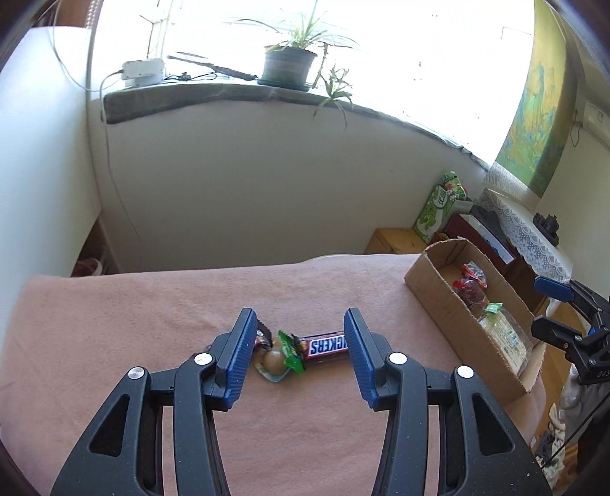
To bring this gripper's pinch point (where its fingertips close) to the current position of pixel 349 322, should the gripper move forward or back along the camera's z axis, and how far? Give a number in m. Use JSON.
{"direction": "back", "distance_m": 0.027}

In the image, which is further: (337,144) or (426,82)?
(426,82)

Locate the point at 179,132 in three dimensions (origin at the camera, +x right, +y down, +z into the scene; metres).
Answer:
(-0.284, -0.282, 0.444)

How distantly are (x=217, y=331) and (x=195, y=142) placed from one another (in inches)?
18.12

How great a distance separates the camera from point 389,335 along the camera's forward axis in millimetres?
255

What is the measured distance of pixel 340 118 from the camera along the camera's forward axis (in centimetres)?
54.6

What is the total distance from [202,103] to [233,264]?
20.76 inches

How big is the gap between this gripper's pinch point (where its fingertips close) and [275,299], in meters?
0.14

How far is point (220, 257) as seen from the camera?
746 millimetres

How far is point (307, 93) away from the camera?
477 mm

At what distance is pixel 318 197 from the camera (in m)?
0.71

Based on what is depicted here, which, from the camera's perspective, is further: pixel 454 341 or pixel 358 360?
pixel 454 341

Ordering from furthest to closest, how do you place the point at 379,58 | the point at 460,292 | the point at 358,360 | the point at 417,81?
the point at 417,81 → the point at 379,58 → the point at 460,292 → the point at 358,360

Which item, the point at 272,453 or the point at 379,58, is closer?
the point at 272,453

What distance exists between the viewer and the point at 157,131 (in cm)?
41.8

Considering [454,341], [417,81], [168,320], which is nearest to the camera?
[168,320]

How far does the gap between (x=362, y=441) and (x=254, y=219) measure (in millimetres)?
627

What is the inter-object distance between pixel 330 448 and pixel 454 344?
0.680 ft

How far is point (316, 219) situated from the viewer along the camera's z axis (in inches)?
30.23

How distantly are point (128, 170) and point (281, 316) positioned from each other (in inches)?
21.16

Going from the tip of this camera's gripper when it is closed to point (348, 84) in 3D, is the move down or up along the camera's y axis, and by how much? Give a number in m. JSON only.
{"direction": "up", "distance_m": 0.373}

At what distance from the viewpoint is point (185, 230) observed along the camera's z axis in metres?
0.63

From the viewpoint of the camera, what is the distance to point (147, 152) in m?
0.44

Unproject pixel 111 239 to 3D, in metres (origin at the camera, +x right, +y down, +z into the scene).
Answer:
(-0.590, -0.044, 0.551)

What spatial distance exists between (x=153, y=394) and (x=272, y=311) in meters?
0.20

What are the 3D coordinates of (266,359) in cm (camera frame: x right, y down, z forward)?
(-3.2, 9.7, 19.8)

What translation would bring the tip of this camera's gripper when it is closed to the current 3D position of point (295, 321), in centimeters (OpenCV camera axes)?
(-0.6, 4.0, 11.8)
